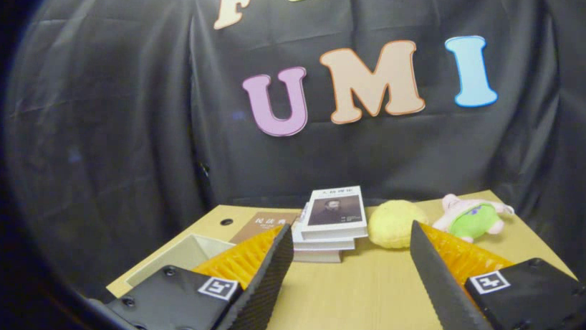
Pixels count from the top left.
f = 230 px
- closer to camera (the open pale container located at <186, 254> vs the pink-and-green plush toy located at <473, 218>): The pink-and-green plush toy.
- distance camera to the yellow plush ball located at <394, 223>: 40.5cm.
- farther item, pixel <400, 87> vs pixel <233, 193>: Pixel <233, 193>.
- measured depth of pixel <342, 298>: 35.6cm.
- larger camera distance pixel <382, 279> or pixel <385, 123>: Pixel <385, 123>.
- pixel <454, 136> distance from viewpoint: 65.5cm.
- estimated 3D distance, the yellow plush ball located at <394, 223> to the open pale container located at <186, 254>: 42.0cm.
